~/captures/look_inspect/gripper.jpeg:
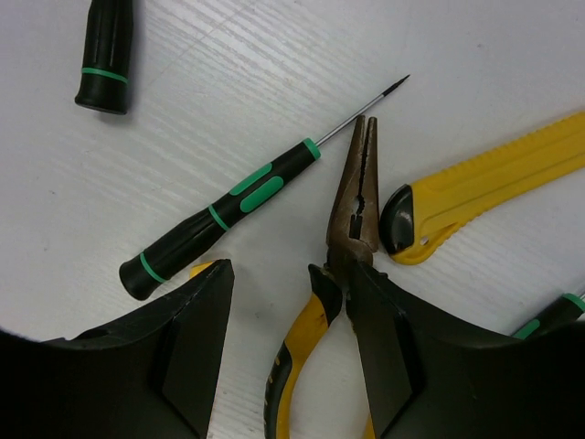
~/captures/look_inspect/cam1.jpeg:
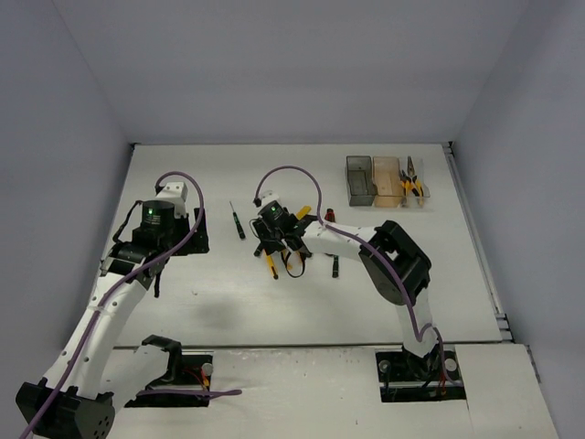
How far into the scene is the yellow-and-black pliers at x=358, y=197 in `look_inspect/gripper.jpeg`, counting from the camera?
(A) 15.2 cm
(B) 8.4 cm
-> (A)
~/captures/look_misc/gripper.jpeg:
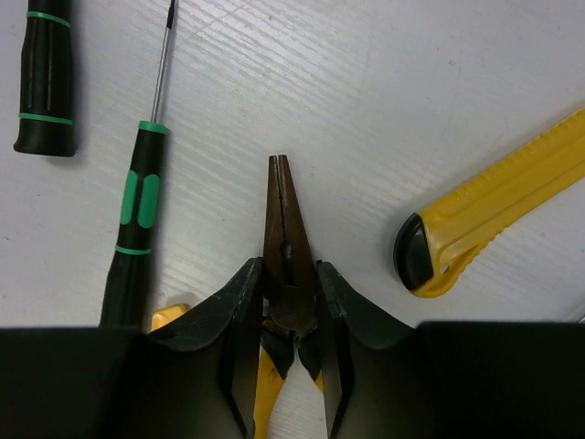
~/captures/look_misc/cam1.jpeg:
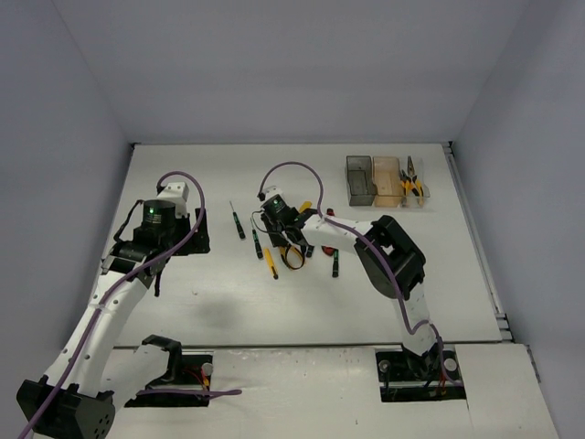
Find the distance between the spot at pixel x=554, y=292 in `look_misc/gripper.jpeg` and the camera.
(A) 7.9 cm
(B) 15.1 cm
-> (B)
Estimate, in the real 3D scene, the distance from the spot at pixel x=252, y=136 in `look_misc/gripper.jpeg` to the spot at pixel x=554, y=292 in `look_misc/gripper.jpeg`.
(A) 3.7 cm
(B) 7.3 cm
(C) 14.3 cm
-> (C)
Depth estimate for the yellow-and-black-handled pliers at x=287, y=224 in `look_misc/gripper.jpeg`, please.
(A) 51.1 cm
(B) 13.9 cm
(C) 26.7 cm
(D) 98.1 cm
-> (B)
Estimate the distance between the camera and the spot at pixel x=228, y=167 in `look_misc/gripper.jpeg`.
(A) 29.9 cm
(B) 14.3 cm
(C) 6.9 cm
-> (B)
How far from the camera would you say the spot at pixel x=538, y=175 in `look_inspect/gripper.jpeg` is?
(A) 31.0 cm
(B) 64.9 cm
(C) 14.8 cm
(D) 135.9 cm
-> (C)
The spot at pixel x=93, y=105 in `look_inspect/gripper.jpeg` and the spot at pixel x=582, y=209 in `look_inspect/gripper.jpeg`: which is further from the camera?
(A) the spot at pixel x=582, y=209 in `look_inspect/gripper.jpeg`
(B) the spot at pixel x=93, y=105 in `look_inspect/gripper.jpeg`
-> (A)
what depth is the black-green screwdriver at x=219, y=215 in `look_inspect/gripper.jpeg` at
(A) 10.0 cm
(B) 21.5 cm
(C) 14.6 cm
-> (C)
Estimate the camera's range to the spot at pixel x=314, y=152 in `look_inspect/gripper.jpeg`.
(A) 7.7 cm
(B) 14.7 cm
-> (B)
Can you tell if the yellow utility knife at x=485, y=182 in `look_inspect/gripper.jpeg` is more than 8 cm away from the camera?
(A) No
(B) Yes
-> (B)
